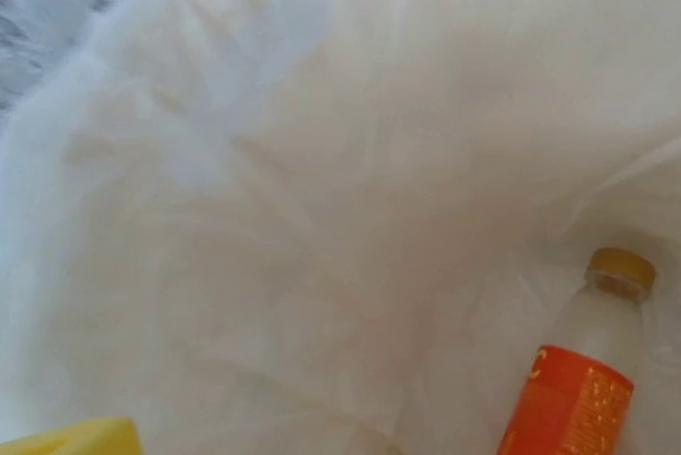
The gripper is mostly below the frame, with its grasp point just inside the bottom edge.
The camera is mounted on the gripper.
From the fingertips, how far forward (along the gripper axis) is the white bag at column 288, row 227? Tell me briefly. 15.7 centimeters forward.
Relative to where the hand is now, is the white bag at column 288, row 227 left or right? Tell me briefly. Left, I think.
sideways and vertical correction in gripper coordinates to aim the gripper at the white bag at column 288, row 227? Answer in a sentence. Move 5.2 centimeters left and 4.1 centimeters down.
